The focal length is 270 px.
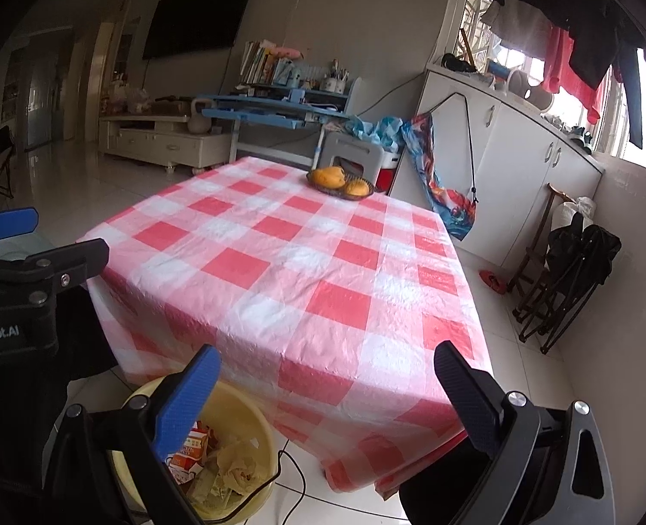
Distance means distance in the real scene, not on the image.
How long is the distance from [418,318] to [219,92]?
2.101 metres

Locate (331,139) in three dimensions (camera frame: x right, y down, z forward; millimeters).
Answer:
(43, -674, 1347)

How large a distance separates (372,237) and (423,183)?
1021mm

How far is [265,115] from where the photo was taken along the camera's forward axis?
43.39 inches

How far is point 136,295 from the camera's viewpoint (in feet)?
0.687

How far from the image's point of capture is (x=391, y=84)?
4.204ft

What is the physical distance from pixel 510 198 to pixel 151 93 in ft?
9.882

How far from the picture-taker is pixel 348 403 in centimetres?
20.1

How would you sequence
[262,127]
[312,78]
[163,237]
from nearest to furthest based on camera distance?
1. [163,237]
2. [312,78]
3. [262,127]

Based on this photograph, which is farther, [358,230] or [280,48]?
[280,48]

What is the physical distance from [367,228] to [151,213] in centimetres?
33.5

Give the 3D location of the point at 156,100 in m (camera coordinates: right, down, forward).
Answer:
(-1.403, -1.378, 1.591)

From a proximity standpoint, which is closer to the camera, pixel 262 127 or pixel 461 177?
pixel 461 177

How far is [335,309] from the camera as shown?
0.246m

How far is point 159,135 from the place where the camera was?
148.5 cm

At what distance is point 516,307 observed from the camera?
112.6 centimetres

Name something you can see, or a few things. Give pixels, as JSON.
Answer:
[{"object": "black cable", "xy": [303, 483]}]

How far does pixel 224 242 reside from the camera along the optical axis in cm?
30.1
